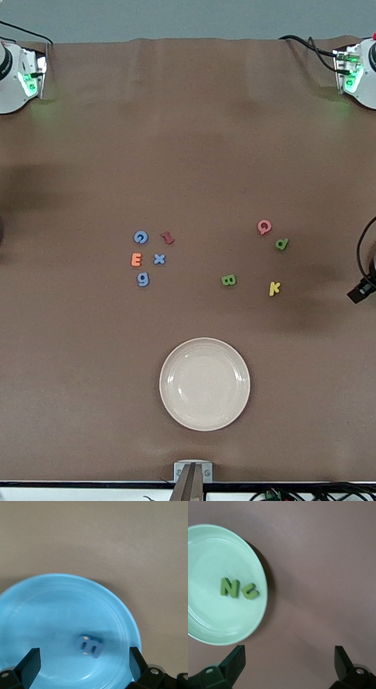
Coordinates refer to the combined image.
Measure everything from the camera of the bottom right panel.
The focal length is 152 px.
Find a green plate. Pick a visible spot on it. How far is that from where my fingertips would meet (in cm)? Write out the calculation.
Where the fingertips would meet: at (289, 654), depth ≈ 16.4 cm
Green plate: at (204, 555), depth ≈ 26.2 cm
Ahead = object depth - fingertip depth = 26.2 - 16.4 = 9.8 cm
Right of the fingertips ≈ -15.5 cm
Down from the fingertips ≈ -13.4 cm
Total distance = √(ahead² + right² + down²) = √(9.8² + (-15.5)² + (-13.4)²) = 22.7 cm
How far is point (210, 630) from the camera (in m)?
0.28
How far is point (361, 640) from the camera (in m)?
0.25
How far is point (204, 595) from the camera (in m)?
0.28
